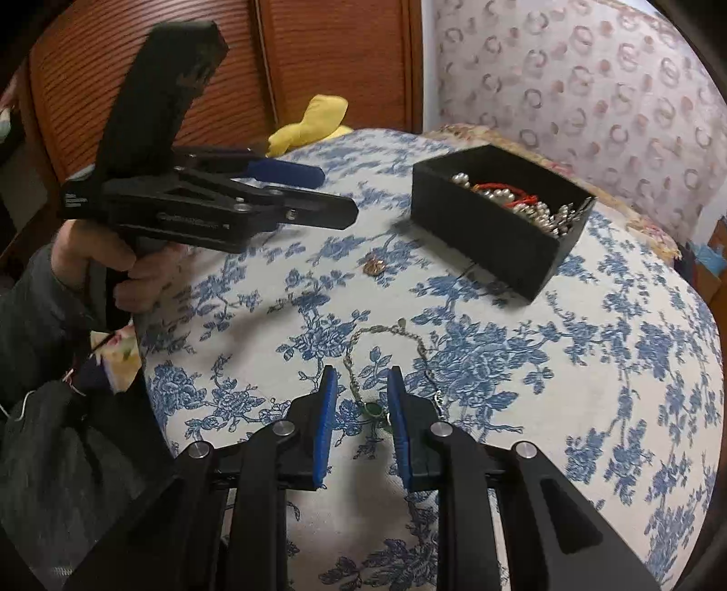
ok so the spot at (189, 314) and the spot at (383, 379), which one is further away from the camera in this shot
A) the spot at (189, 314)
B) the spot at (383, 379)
A
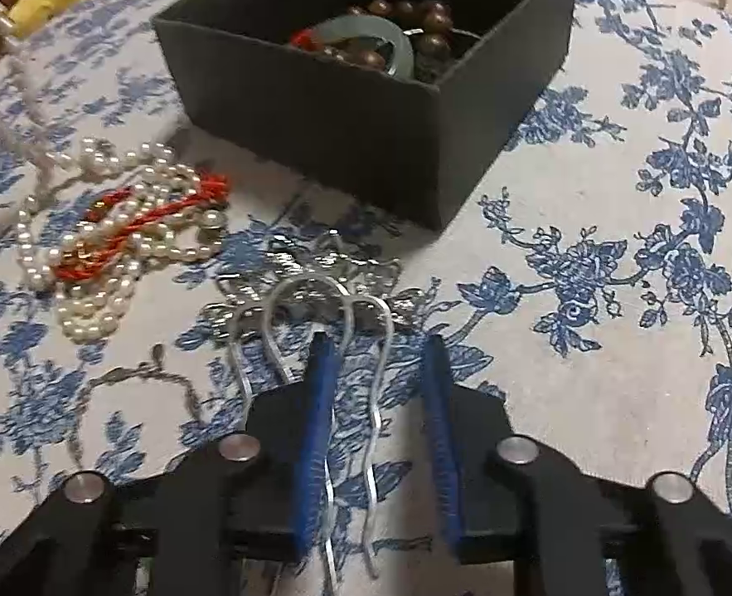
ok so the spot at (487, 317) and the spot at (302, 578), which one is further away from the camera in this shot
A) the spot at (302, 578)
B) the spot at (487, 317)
B
